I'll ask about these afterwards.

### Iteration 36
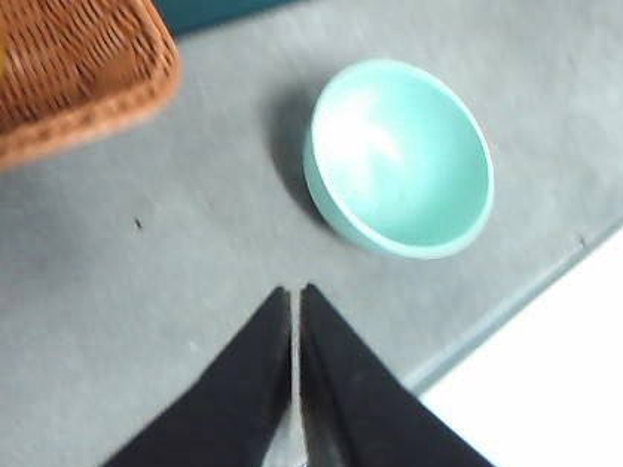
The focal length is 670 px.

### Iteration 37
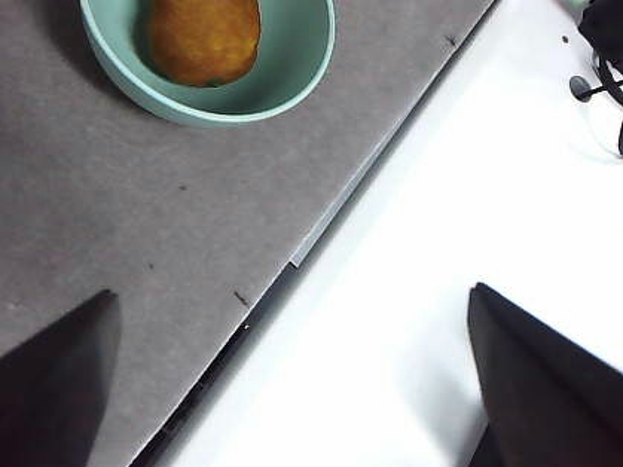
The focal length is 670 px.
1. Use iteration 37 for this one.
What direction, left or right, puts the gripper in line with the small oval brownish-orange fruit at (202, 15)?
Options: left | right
left

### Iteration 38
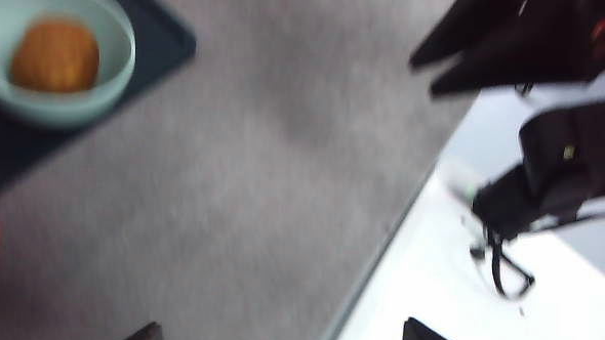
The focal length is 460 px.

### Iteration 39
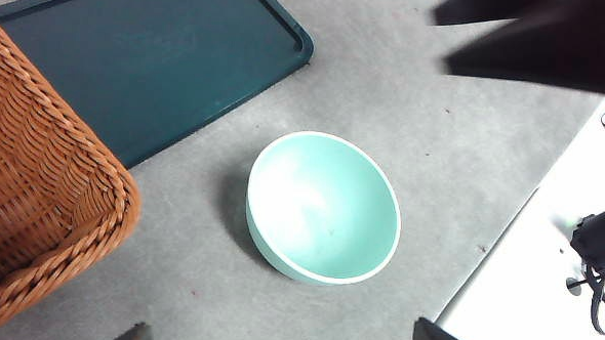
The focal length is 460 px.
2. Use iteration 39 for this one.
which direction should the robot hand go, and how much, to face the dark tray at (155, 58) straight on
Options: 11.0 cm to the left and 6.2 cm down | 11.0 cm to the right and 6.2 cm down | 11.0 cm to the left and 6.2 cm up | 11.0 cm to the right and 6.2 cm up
11.0 cm to the left and 6.2 cm up
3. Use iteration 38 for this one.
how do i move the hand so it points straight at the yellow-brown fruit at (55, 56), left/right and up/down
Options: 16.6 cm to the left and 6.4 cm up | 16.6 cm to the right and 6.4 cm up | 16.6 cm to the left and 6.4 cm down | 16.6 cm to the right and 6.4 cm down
16.6 cm to the left and 6.4 cm up
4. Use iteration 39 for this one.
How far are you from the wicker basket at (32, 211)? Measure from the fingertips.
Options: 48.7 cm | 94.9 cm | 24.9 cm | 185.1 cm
24.9 cm
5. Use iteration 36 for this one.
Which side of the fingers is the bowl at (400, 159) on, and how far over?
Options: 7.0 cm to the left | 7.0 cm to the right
7.0 cm to the right
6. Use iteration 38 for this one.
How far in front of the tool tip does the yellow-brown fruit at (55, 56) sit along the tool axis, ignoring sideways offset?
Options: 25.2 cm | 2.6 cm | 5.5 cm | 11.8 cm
25.2 cm
